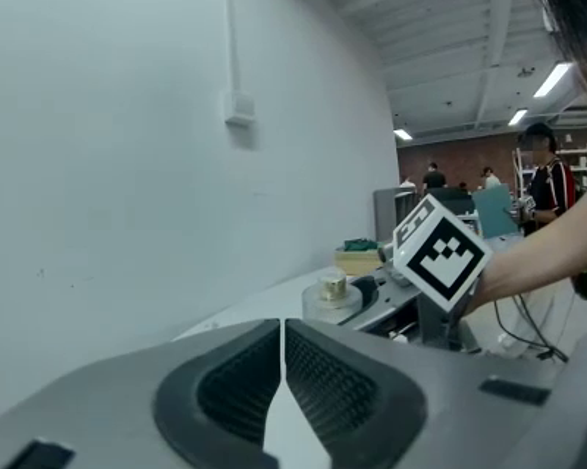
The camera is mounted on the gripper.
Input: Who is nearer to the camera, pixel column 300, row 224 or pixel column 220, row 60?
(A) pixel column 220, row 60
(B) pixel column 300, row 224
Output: A
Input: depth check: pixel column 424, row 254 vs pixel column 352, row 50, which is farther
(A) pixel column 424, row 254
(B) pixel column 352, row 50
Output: B
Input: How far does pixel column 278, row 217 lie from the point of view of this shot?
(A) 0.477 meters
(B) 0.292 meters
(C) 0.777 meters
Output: C
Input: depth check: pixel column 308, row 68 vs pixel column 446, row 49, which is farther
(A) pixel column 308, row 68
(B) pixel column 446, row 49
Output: B
